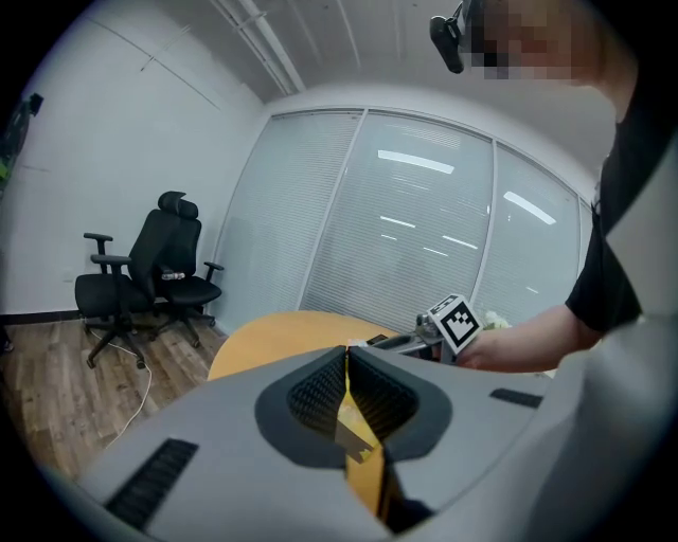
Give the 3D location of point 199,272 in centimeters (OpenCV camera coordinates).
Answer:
(-155.9, 2.6, 142.4)

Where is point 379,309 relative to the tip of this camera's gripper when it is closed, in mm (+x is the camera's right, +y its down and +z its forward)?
(238, 201, 886)

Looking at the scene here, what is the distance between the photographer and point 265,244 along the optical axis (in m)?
1.226

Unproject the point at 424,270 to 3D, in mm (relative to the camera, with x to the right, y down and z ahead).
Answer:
(516, 2, 934)

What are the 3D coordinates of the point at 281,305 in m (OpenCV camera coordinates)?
(-0.465, 0.273, 1.178)

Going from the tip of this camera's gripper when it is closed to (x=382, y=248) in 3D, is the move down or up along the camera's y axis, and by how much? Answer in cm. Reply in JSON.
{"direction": "up", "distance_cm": 19.4}

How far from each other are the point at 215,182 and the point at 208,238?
59.9 cm

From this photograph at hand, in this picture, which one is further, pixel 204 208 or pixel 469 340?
pixel 204 208

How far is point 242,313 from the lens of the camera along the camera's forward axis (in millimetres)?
1287

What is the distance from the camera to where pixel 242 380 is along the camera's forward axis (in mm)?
67

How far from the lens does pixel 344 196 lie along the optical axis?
1.069 m

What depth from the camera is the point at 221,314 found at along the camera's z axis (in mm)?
1364

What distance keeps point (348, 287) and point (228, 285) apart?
3.793 ft

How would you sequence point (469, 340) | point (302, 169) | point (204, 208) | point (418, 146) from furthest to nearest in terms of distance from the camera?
point (204, 208) → point (302, 169) → point (418, 146) → point (469, 340)

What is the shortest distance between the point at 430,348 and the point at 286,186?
4.597 feet

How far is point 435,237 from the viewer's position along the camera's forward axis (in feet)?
3.012

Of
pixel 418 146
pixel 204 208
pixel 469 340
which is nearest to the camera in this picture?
pixel 469 340

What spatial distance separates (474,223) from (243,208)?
6.125 ft

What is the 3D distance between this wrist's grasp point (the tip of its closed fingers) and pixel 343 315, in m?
0.883

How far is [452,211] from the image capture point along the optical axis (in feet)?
2.915

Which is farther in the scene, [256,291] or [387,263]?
[256,291]

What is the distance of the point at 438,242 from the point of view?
91.4cm

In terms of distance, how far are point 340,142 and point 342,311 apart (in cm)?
131.6

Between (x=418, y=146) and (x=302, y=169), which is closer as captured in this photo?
(x=418, y=146)

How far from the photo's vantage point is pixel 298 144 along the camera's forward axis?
3.898 feet

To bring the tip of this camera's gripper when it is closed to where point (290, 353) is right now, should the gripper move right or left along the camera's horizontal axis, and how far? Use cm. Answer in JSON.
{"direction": "left", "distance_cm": 16.3}

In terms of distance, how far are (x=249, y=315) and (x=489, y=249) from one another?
1.901 m
